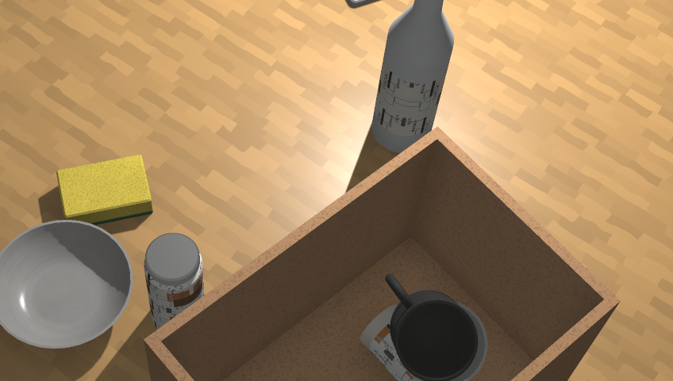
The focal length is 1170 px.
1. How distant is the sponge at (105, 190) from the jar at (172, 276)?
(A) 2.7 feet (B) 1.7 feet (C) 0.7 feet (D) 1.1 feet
C
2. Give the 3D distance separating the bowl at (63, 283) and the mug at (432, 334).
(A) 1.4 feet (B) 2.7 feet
A
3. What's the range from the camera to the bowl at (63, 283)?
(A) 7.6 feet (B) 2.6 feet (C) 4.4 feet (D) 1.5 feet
C
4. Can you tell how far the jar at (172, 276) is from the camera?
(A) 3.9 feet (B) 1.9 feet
A
